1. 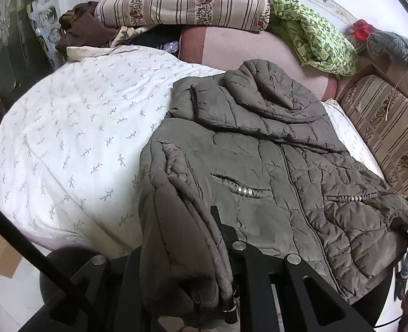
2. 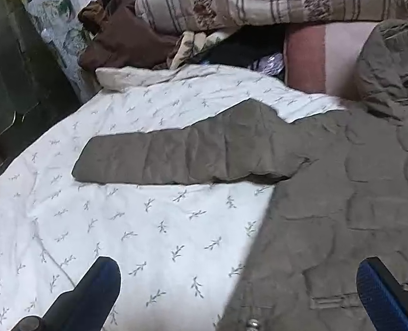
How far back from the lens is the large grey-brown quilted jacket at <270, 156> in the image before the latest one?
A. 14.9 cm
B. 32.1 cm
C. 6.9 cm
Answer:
B
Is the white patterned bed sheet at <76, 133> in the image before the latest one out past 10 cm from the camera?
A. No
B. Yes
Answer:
B
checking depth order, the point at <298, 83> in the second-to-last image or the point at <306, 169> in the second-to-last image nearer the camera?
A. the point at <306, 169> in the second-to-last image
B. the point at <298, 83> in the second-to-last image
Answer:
A
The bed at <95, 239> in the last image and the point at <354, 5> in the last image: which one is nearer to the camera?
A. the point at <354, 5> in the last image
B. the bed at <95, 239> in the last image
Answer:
B
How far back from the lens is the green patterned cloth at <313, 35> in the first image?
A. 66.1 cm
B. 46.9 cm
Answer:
B
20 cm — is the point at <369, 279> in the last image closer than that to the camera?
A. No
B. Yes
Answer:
B
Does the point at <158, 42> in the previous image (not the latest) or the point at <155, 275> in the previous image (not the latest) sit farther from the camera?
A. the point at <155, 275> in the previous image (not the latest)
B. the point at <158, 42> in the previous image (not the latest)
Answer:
B
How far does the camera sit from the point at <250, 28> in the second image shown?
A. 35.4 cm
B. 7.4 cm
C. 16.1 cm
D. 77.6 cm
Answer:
D
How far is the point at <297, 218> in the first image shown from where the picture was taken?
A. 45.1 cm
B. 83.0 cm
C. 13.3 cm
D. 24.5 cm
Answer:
D
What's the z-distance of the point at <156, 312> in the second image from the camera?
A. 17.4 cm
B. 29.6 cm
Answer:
B
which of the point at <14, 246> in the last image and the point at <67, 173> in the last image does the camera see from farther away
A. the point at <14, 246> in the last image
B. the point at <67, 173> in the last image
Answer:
B
